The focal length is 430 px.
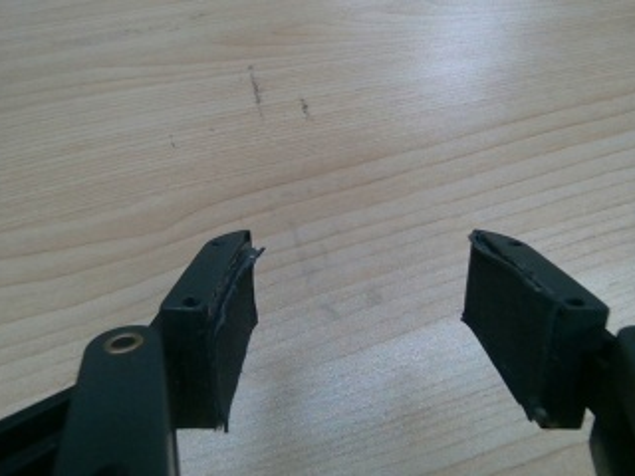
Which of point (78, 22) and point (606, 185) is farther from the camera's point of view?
point (78, 22)

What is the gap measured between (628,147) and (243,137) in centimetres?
17.0

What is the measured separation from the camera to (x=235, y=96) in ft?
0.69

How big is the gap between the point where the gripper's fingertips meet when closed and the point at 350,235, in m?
0.06

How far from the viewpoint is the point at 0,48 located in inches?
9.22

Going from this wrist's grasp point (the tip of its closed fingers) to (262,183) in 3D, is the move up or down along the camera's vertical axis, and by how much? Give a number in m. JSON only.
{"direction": "up", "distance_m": 0.029}

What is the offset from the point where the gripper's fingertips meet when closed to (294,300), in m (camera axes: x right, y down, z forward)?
(-0.018, 0.016, 0.041)

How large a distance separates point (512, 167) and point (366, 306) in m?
0.09

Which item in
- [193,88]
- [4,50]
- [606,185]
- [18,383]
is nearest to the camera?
[18,383]

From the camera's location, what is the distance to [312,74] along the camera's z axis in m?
0.22

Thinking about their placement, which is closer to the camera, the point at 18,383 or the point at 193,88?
the point at 18,383

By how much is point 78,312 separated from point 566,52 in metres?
0.26

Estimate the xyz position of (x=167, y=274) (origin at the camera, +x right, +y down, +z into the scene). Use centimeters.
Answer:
(-5.6, 1.4, 16.0)

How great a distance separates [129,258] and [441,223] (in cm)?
12.2

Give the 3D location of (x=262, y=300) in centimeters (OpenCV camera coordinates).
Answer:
(-2.0, 2.2, 15.4)

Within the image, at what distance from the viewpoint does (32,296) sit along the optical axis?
157 millimetres

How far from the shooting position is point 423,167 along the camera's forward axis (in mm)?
183

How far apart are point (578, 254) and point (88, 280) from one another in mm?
184

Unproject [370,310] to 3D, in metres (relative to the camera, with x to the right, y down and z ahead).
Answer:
(0.018, 0.025, 0.151)

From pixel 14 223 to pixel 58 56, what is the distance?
10.9 centimetres

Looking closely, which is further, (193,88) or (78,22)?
(78,22)

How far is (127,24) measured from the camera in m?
0.24

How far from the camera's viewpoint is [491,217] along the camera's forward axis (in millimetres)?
170

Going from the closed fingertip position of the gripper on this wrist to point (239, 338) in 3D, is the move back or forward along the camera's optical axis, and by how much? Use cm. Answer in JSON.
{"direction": "back", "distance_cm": 2.6}

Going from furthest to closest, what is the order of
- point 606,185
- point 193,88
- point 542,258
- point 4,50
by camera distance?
point 4,50, point 193,88, point 606,185, point 542,258

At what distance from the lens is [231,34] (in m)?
0.23

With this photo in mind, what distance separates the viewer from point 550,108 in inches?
7.88
